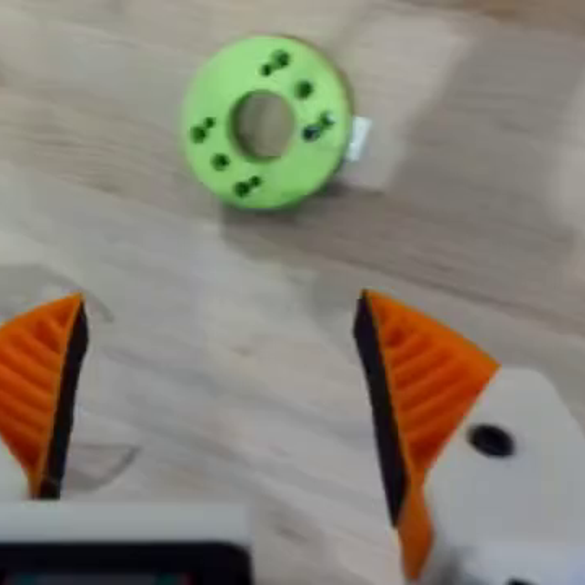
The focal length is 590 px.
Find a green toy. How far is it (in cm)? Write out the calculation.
Location: (265, 64)
Endpoints: (266, 36), (266, 208)
Size in the image = 208 - 36 = 172 px
Real size ≈ 8.7 cm
Depth = focal length · real size / size in the image = 590 · 8.7 / 172 = 29.8 cm
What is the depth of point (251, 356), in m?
0.38
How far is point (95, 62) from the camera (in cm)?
34.9
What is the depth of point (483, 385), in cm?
13.6
